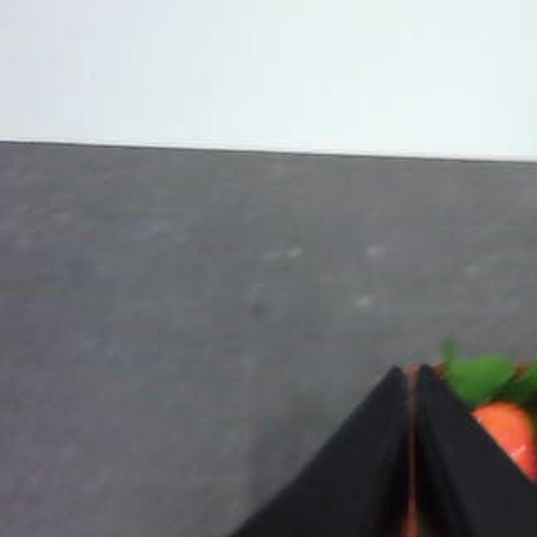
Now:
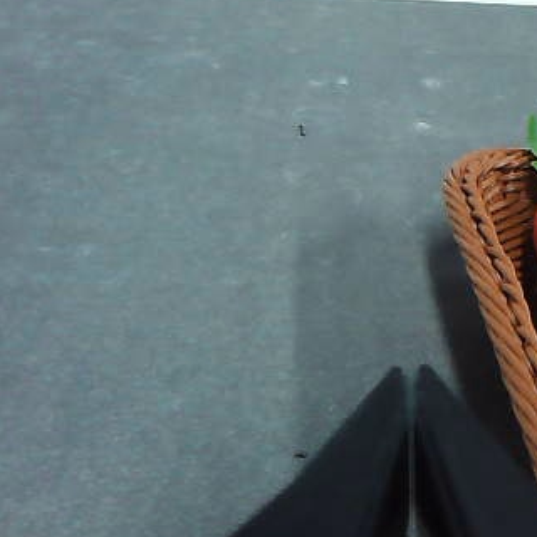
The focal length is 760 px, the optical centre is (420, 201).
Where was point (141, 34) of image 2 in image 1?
[113, 204]
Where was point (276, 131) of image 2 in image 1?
[235, 313]
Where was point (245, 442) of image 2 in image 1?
out of view
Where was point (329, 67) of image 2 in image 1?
[284, 238]
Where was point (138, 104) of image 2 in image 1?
[112, 287]
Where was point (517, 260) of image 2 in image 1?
hidden
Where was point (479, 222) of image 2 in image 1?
hidden
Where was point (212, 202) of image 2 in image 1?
[178, 395]
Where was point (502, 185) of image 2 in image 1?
hidden
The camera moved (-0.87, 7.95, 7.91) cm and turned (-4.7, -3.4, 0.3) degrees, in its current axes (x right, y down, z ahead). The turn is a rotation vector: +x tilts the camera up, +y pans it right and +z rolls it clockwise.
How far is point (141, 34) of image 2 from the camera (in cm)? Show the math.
Match in image 1: (113, 204)
Lens distortion: small
Corrected for the turn = (113, 204) rotated by (4.7, 3.4, -0.3) degrees = (163, 144)
Disparity in y = 144 - 34 = 110 px
Pixels from centre = 144 - 201 = -57 px
Depth = (focal length · move down - pixels from centre · move ahead) / disparity = (760 · 7.95 - (-57) · 7.91) / 110 = (6042 - (-450.87)) / 110 = 6492.87 / 110 = 59.0 cm
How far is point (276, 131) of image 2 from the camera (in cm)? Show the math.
Match in image 1: (235, 313)
Lens distortion: small
Corrected for the turn = (235, 313) rotated by (4.7, 3.4, -0.3) degrees = (284, 250)
Disparity in y = 250 - 131 = 119 px
Pixels from centre = 250 - 201 = 49 px
Depth = (focal length · move down - pixels from centre · move ahead) / disparity = (760 · 7.95 - 49 · 7.91) / 119 = (6042 - 387.59) / 119 = 5654.41 / 119 = 47.5 cm
